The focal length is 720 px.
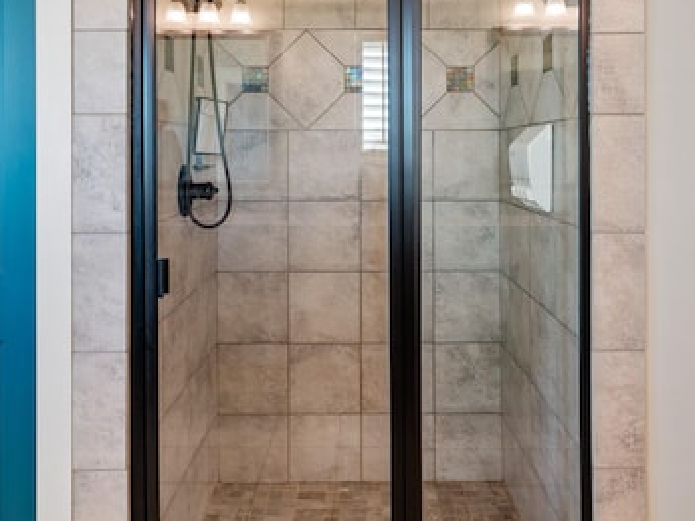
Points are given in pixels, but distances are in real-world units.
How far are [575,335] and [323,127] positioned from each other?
843 mm

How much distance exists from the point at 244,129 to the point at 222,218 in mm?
241

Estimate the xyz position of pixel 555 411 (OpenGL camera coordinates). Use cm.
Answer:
(55, -40, -188)

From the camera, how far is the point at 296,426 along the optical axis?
1910 mm

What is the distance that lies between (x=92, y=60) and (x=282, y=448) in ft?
3.63

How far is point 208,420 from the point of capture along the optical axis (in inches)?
76.2

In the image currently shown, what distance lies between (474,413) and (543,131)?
2.50 ft

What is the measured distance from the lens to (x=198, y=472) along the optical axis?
1954 mm

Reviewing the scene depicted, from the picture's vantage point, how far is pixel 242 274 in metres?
1.91

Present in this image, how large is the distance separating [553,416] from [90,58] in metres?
1.51

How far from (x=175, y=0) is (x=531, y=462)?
5.05ft

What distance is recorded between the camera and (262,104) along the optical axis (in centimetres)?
186

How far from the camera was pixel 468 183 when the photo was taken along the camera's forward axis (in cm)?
184

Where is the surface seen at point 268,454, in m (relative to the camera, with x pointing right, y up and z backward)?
(-0.21, -0.51, -1.93)

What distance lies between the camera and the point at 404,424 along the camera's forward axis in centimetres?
187

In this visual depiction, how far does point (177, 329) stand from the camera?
6.33 feet

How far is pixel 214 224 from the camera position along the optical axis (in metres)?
1.92

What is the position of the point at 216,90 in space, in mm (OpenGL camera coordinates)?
(-337, 445, -1880)
